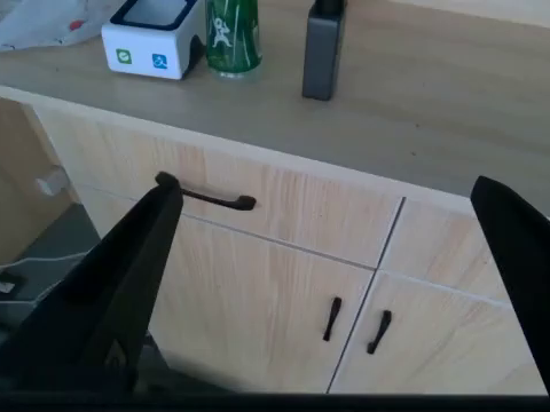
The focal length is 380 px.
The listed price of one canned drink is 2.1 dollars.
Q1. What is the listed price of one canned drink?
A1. 2.1 dollars

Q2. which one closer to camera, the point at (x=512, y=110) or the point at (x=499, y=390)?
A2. The point at (x=512, y=110).

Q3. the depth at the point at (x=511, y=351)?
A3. 51.9 centimetres.

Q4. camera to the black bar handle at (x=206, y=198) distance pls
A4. 44.6 centimetres.

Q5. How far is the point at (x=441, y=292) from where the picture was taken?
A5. 45.4 centimetres.

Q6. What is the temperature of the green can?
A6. The photo can't show how warm or cold it is.

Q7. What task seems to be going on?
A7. Possibly opening a drawer

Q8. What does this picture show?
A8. A gripper's black fingers are in front of a light wood cabinet with dark handles, with a green can, a white device and other items on its countertop.

